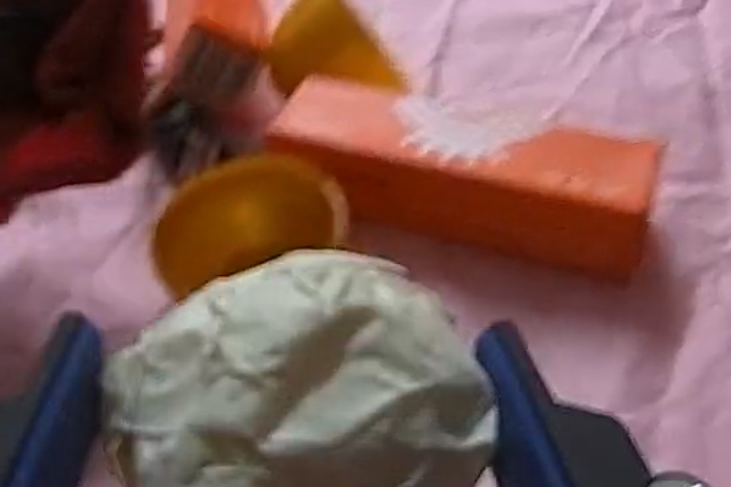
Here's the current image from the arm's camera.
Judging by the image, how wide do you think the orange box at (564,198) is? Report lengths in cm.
around 3.0 cm
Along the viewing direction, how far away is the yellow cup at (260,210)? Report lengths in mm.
around 186 mm
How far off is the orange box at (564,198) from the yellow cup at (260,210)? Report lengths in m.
around 0.068 m
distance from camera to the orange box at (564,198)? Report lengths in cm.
around 16.5 cm
